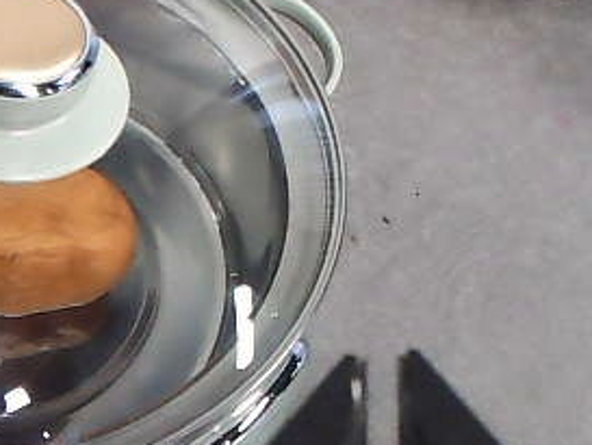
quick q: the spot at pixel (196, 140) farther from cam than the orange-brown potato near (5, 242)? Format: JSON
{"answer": true}
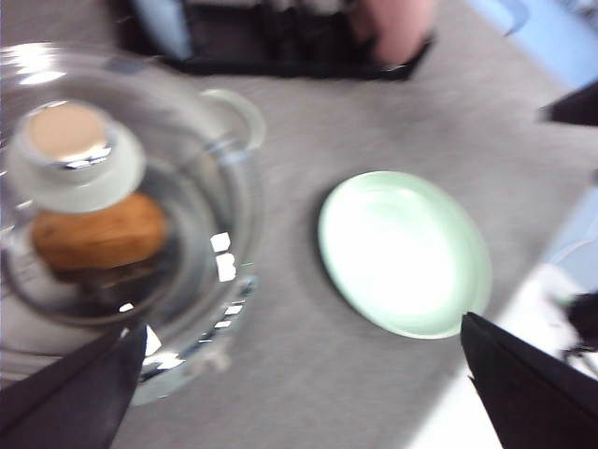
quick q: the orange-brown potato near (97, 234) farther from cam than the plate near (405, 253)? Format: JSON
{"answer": false}
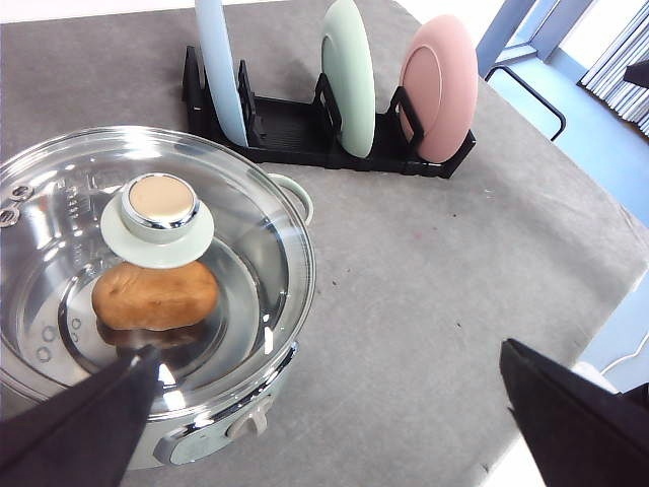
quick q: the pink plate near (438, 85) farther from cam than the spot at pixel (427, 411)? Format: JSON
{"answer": true}
